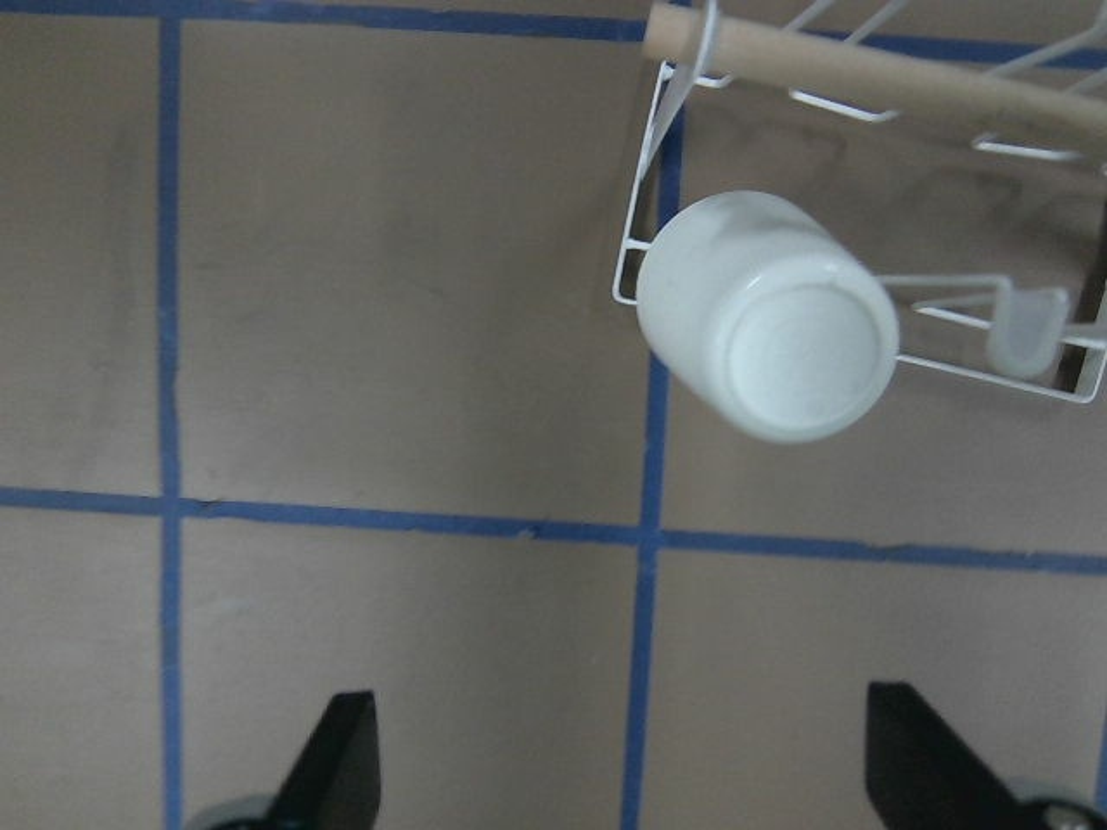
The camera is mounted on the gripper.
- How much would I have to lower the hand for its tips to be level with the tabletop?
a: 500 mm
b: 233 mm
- b
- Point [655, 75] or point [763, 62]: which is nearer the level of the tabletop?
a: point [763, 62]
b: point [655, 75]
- b
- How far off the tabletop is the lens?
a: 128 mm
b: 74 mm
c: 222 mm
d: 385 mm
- d
